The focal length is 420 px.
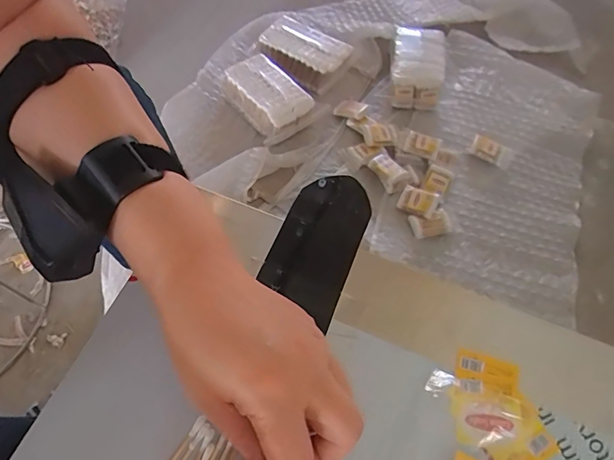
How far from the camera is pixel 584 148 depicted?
3.161 feet

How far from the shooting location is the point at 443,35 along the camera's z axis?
1.047 m

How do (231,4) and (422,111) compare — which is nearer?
(422,111)

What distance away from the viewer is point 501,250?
2.799 feet

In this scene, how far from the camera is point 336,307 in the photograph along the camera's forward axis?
297 millimetres

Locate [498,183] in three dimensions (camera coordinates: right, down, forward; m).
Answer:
(0.402, -0.099, 0.905)

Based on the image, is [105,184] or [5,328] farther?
[5,328]

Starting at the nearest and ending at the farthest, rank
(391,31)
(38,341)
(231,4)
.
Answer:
(38,341)
(391,31)
(231,4)

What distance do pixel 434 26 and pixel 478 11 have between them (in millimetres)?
228

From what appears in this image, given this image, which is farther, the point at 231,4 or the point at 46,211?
the point at 231,4

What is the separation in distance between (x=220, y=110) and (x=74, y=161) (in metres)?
0.764

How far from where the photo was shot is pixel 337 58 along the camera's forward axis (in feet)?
3.199

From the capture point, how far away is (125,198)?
23.0 cm

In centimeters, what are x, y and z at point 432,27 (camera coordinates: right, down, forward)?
(31.1, -50.7, 106.1)

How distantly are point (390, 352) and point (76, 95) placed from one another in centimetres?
25.8

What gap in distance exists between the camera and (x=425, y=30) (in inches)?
41.39

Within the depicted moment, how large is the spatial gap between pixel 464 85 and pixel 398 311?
3.023 feet

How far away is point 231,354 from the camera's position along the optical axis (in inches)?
8.16

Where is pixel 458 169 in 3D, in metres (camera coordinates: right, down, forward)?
(0.330, -0.132, 0.932)

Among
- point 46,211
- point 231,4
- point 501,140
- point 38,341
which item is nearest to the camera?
point 46,211

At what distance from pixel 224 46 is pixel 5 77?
91.2 cm

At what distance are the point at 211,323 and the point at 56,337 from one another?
636 mm

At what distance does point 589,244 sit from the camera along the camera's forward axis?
2.845 ft
